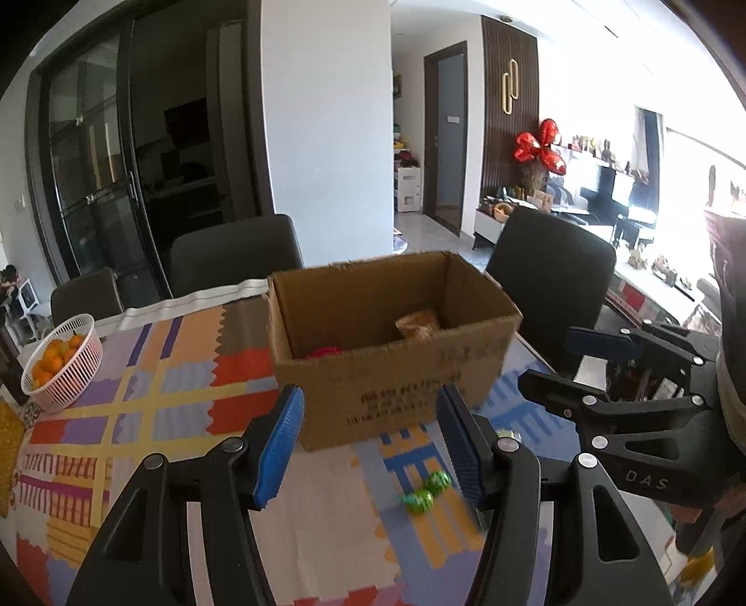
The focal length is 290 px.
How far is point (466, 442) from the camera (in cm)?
8.1
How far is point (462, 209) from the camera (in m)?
2.624
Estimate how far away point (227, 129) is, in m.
1.091
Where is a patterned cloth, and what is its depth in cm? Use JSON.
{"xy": [180, 383], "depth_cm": 37.2}
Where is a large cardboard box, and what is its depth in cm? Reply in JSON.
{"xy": [371, 390], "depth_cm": 24.8}
